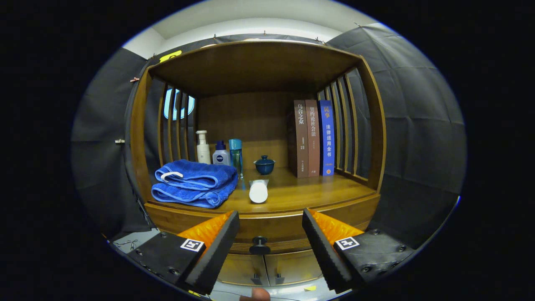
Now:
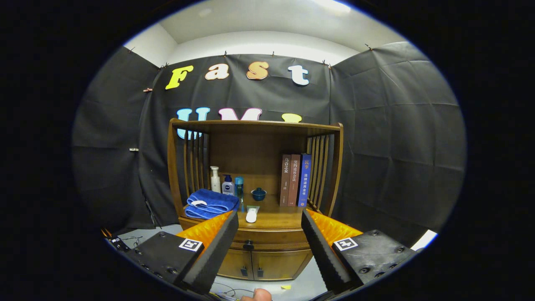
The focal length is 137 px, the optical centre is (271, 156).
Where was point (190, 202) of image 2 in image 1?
[160, 176]
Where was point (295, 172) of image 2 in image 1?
[314, 123]
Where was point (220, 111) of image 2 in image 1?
hidden
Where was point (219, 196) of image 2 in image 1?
[206, 167]
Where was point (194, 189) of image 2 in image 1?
[172, 161]
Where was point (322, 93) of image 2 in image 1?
hidden
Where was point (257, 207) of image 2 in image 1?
[265, 181]
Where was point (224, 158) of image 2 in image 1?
[215, 124]
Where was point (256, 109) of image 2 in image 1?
hidden
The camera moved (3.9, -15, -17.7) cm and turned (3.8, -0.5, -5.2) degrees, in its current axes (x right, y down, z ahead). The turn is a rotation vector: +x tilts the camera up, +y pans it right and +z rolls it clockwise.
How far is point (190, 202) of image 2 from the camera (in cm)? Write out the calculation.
Match in image 1: (160, 176)
Lens distortion: too large to triangulate
Depth ~ 41.1 cm
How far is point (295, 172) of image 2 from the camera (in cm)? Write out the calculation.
Match in image 1: (314, 123)
Lens distortion: too large to triangulate
Depth ~ 56.9 cm
